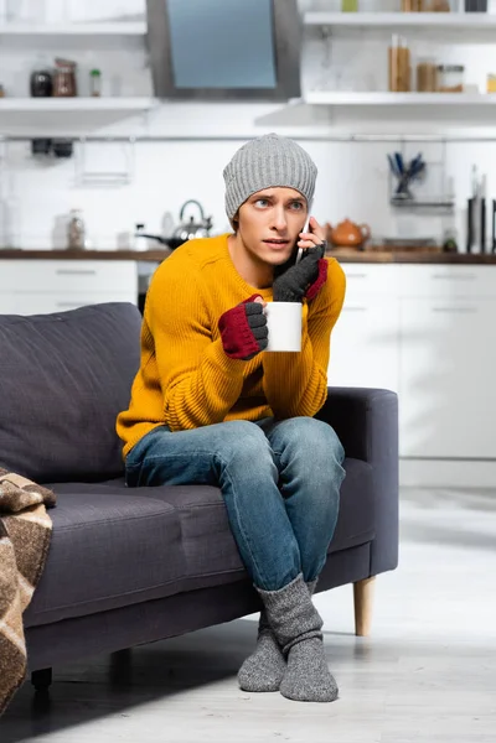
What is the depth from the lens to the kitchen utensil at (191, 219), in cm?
810.1
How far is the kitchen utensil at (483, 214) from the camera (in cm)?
807.5
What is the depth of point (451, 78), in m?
8.207
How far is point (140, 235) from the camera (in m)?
8.525
